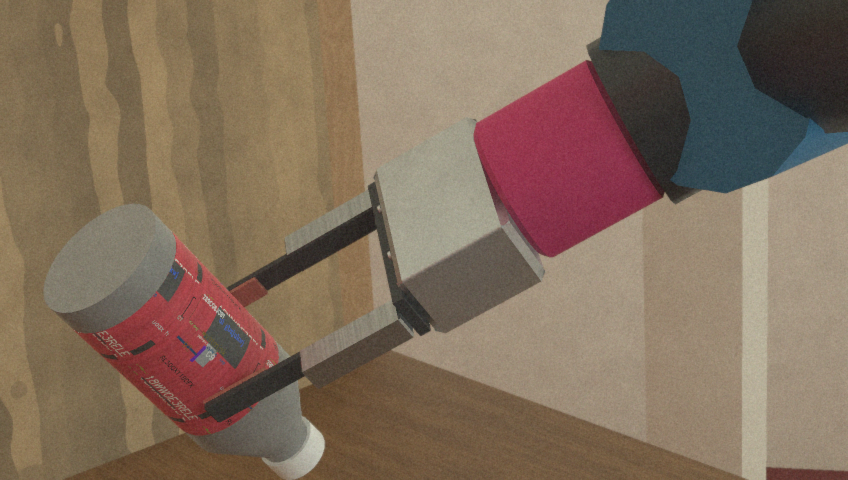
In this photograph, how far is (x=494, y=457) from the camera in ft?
4.09

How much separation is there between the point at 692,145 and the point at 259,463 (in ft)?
2.41

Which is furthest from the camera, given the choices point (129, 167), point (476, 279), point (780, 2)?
point (129, 167)

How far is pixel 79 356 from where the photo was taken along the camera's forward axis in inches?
49.06

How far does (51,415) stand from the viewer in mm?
1239

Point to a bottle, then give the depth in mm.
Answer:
(177, 336), 652 mm

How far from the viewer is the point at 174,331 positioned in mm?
650

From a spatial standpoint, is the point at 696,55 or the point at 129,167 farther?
the point at 129,167

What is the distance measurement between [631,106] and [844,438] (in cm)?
263.6

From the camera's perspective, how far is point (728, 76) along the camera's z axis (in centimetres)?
59.3

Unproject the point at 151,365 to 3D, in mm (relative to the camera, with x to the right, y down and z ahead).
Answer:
(-121, 56, 656)

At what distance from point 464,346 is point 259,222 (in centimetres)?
190.7

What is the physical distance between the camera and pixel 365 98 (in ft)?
10.18

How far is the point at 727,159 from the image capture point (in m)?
0.60

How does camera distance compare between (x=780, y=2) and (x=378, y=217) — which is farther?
(x=378, y=217)

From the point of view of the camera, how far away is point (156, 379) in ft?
2.18

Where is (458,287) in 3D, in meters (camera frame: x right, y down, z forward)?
(0.015, 0.021, 0.640)

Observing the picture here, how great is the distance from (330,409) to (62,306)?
73.7 cm
